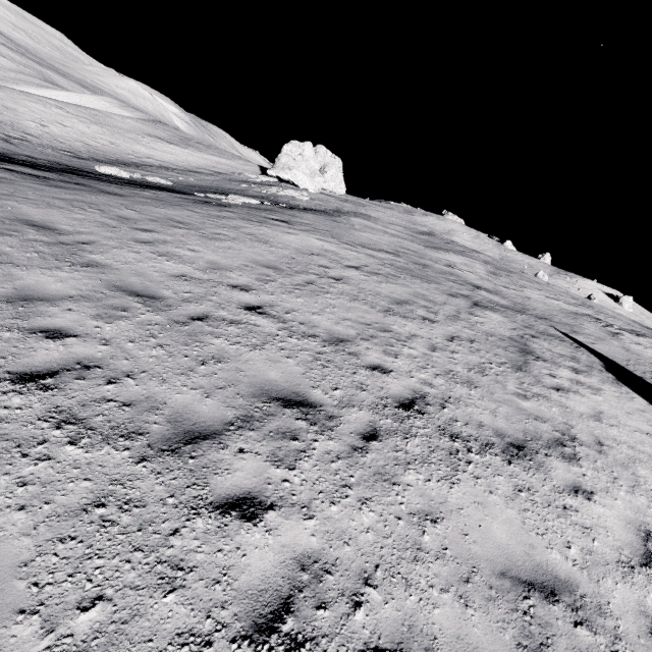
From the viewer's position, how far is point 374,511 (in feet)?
13.8

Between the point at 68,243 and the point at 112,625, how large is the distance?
26.8 ft

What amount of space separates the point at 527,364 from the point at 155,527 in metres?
10.5

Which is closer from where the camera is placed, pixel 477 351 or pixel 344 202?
pixel 477 351

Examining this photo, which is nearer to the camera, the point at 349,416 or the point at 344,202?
the point at 349,416

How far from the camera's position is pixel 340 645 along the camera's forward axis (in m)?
2.94

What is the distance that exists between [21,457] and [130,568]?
1.72 metres

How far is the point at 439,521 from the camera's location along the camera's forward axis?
14.4ft

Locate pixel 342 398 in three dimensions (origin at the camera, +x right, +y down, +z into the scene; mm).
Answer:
(305, 1323, 5922)

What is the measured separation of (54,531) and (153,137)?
188 feet

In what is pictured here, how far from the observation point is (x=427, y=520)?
434cm

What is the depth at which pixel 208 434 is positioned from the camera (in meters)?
4.38

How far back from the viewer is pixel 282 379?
5863mm

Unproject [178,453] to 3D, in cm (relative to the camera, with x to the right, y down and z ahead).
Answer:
(-181, 157, 400)

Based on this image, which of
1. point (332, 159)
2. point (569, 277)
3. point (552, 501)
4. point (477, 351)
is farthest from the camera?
point (569, 277)

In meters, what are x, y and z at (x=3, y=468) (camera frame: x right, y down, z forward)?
(-3.25, 1.43, 3.28)

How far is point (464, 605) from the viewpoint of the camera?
3570 mm

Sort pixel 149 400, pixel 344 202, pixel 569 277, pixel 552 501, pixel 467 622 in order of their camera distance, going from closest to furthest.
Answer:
pixel 467 622 < pixel 149 400 < pixel 552 501 < pixel 344 202 < pixel 569 277

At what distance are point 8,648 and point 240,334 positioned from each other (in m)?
4.87

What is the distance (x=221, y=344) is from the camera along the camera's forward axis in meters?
6.20

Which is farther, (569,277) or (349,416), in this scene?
(569,277)

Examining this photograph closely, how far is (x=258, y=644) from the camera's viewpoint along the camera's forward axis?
2.77 metres

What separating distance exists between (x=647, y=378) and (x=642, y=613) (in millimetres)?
12700
